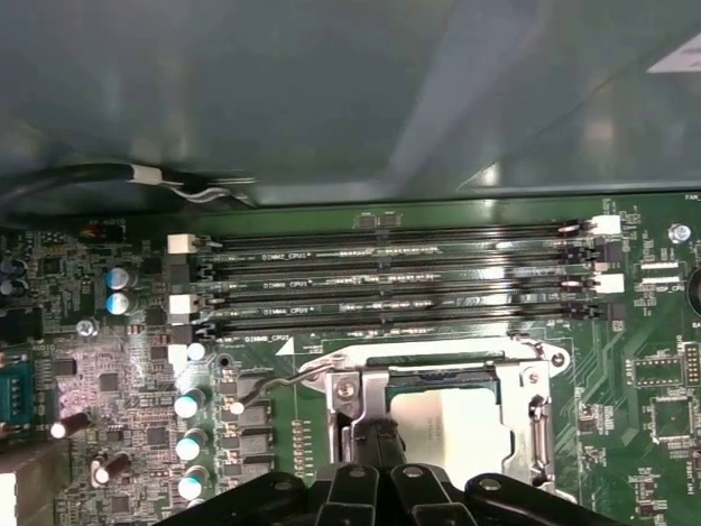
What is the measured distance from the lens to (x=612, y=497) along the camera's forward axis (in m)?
0.170

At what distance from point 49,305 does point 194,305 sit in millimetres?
60

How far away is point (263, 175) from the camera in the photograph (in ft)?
0.455

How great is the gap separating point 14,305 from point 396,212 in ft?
0.469

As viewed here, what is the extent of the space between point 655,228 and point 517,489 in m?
0.127

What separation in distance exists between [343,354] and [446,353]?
0.038 meters

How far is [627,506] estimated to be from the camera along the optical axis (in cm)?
17.0

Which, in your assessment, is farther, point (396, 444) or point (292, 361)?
point (292, 361)

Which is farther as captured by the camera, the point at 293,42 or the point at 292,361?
the point at 292,361

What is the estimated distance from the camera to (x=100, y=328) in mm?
163

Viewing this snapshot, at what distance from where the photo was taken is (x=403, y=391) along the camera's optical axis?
0.161 m

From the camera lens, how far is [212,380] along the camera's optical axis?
0.164m

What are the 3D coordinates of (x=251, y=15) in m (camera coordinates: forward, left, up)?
(0.056, 0.012, 0.031)

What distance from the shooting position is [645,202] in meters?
0.174

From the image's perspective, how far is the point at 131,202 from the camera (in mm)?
148

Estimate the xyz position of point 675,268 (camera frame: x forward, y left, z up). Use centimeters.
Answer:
(17.4, -12.8, -0.2)

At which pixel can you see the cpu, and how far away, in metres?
[463, 424], 0.160 metres

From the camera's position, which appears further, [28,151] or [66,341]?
[66,341]
